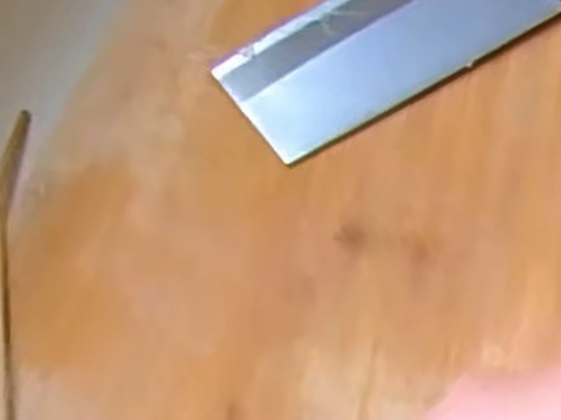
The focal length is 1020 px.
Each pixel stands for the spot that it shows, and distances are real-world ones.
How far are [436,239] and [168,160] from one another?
6.08 inches

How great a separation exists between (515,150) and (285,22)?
16.3 centimetres

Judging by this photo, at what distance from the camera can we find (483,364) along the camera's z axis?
50.1cm

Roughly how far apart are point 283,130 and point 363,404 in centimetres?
17.2

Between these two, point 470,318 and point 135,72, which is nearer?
point 470,318

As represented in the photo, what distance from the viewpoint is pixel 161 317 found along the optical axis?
531 mm

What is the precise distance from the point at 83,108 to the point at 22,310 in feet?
0.420

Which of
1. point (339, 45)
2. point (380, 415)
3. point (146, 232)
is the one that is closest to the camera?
point (380, 415)

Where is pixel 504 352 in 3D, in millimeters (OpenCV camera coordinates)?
(113, 72, 506)

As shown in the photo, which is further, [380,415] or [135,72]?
[135,72]

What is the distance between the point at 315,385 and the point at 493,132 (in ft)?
0.585

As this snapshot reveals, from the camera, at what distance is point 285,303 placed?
533 mm

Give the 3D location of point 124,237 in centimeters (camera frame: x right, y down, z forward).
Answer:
(-8.1, 1.5, 55.1)

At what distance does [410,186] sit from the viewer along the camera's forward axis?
0.558m

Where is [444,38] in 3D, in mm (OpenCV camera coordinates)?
(99, -104, 612)

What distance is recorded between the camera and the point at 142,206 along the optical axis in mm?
561

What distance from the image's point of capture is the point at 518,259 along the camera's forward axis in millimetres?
533

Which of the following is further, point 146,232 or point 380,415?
point 146,232

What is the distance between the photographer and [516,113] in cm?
57.5

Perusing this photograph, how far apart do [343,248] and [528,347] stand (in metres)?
0.111

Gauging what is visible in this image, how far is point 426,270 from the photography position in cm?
53.6

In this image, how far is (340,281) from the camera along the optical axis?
53.6cm

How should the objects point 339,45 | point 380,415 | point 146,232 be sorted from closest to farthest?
point 380,415 → point 146,232 → point 339,45
